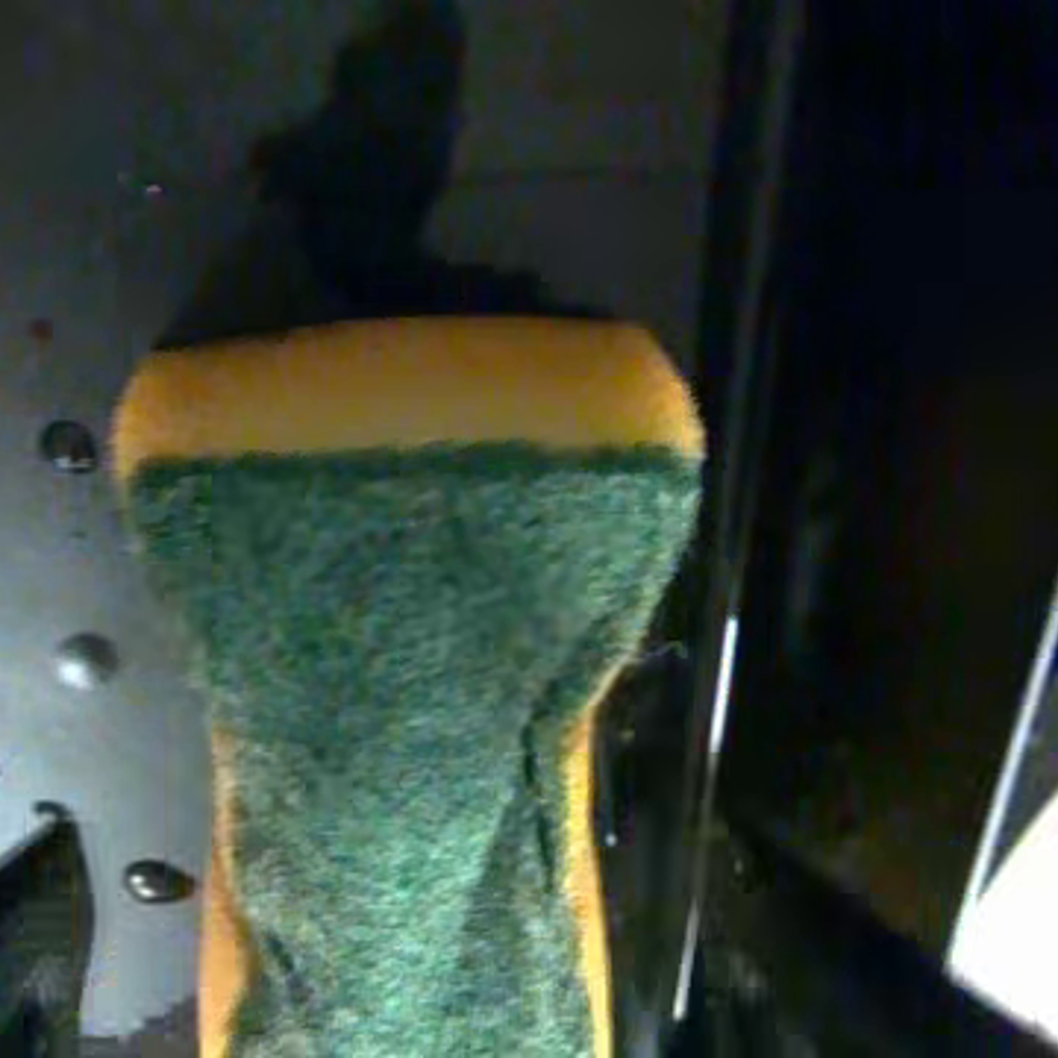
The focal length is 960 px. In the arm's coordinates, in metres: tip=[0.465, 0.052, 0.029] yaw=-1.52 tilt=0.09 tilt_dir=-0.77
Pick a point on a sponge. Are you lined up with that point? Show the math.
Sponge: at (401, 677)
Spot straight below the gripper: (391, 849)
Error right in the picture ≈ 0.001 m
Error up in the picture ≈ 0.021 m
Picture right, in the arm's axes = (cos(yaw), sin(yaw)) = (cos(-1.52), sin(-1.52)) = (0.051, -0.999)
Picture up, in the arm's axes = (-sin(yaw), cos(yaw)) = (0.999, 0.051)
Move = error right × picture right + error up × picture up = 0.001 × (0.051, -0.999) + 0.021 × (0.999, 0.051) = (0.021, 0.000) m
Target = tip + move = (0.465, 0.052) + (0.021, 0.000) = (0.486, 0.052) m
Distance to move = √(0.021² + 0.000²) = 0.021 m
Lined up (within 0.02 m)? 0.021 ≥ 0.02, so no
